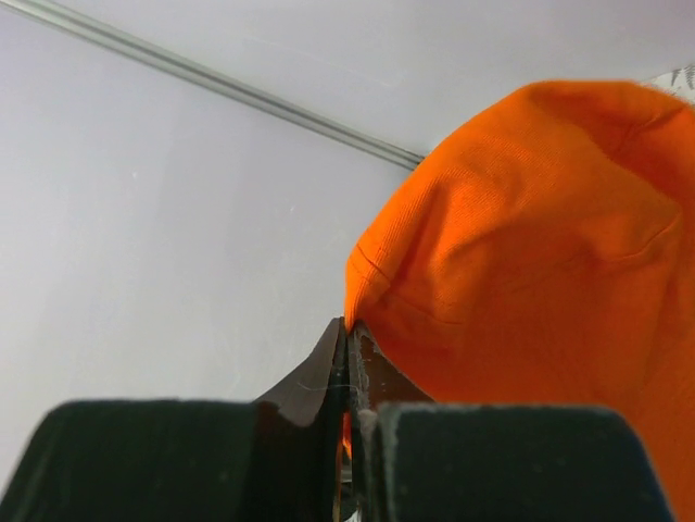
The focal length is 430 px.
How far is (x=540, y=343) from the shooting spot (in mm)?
175

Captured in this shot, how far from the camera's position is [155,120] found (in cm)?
77.3

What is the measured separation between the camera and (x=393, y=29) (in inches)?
22.61

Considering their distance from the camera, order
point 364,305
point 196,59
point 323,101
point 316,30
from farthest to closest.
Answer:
point 323,101 > point 196,59 > point 316,30 > point 364,305

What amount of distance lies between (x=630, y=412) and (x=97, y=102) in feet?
2.81

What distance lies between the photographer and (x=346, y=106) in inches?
32.63

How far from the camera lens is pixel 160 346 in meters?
0.80

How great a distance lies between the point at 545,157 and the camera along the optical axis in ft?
0.49

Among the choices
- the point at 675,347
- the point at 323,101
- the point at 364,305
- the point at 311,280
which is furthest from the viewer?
the point at 311,280

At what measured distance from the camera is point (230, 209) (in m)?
0.84

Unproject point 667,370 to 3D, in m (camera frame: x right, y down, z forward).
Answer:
(0.134, 0.044, 0.179)

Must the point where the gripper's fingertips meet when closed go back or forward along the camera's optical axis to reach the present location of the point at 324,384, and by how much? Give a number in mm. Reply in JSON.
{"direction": "back", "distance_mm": 66}

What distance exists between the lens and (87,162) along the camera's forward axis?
724 mm

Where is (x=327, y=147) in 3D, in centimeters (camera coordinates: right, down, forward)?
(-5.3, -26.1, 93.7)

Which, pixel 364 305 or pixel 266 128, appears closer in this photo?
pixel 364 305

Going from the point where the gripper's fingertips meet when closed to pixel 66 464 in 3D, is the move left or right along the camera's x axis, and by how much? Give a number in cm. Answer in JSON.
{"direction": "left", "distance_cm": 2.0}

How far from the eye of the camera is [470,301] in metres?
0.16

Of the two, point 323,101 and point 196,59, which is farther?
point 323,101

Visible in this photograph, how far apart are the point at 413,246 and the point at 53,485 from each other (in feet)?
0.42

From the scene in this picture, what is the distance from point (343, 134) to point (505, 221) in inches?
33.00

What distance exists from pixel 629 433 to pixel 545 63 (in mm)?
675

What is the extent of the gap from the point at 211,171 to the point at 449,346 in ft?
2.50

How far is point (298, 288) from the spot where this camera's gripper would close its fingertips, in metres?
0.78

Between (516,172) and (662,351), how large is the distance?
0.11 meters

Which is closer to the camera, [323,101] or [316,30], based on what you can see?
[316,30]

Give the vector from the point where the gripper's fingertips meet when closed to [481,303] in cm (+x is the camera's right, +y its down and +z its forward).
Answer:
(5.1, -0.4, 1.5)

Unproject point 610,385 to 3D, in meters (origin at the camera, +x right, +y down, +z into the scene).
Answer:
(0.110, 0.050, 0.178)
